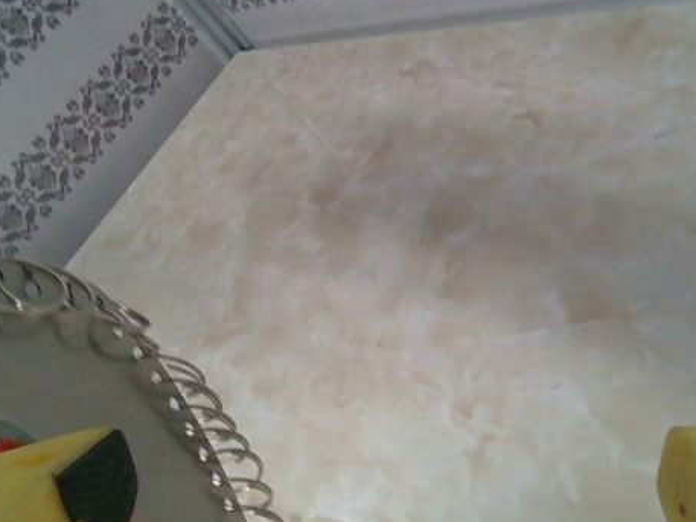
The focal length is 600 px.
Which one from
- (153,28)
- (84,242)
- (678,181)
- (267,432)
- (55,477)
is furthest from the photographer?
(153,28)

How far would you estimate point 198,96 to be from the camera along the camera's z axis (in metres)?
0.852

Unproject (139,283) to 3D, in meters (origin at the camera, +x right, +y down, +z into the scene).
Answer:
(-0.203, 0.022, 0.603)

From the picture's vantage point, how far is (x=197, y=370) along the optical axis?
47.0 centimetres

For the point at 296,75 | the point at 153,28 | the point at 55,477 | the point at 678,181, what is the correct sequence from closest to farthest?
the point at 55,477, the point at 678,181, the point at 296,75, the point at 153,28

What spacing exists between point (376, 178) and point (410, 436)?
0.221 m

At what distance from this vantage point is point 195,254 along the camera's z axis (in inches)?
22.61

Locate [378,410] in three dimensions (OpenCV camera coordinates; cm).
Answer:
(1.8, 8.8, 35.7)

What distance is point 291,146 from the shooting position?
59.1 centimetres

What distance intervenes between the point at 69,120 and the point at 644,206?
67.5cm

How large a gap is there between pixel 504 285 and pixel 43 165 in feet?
2.007

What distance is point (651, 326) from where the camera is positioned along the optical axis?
290 millimetres

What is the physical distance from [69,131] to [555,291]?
64.4 cm

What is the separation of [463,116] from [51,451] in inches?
16.84

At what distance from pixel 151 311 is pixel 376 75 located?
307 millimetres

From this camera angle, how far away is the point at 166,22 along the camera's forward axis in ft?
2.633

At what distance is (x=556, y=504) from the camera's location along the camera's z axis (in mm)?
271

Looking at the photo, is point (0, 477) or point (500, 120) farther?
point (500, 120)

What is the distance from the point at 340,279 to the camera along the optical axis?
0.442 metres

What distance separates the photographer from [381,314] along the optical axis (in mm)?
399

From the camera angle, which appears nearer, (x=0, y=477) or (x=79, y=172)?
(x=0, y=477)

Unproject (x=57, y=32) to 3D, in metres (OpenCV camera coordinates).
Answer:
(-0.344, -0.271, 0.720)

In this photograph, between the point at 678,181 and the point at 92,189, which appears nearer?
the point at 678,181
